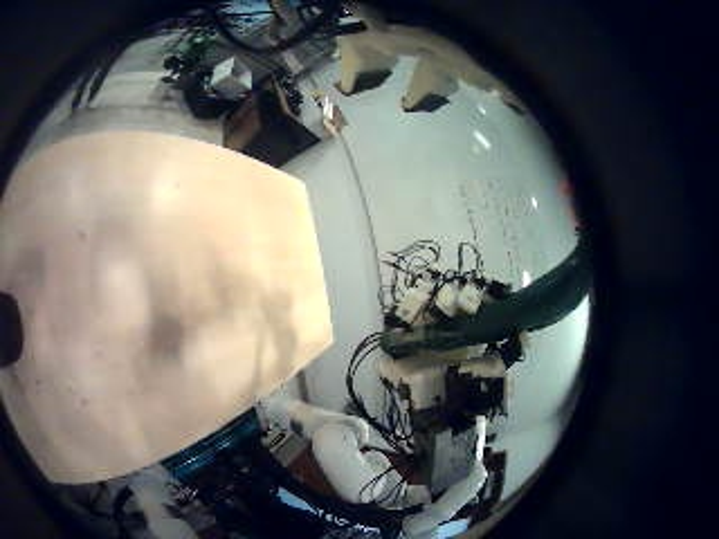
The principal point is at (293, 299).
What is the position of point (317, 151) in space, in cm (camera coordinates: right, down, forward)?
(19.6, -115.9, 104.0)

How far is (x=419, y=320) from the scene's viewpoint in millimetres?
132

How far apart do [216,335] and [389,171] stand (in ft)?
4.104

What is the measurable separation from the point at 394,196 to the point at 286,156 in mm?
932

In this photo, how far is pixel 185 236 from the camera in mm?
310

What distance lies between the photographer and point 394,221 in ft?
2.838

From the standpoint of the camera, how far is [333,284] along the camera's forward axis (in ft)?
3.966

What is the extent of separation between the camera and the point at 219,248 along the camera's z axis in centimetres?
37.2

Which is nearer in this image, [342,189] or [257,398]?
[257,398]

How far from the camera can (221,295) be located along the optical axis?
0.372m

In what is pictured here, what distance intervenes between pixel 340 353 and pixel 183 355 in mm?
1199

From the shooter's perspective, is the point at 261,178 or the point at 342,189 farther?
the point at 342,189

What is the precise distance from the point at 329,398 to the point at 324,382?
0.594 feet

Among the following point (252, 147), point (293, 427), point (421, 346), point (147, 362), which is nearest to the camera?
point (421, 346)

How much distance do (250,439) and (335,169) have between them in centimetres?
156.1

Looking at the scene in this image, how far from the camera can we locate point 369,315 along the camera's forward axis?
1.078m

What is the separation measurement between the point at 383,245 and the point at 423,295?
97.3cm

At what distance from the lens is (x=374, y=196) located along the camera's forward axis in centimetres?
90.1

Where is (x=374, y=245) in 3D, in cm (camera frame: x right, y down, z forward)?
(51.6, -33.7, 97.9)

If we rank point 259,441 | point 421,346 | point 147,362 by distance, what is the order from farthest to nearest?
point 259,441 → point 147,362 → point 421,346

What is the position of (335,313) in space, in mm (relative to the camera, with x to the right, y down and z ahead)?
(324, 110, 1240)

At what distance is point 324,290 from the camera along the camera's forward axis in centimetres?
73.7

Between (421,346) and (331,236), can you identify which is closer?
(421,346)
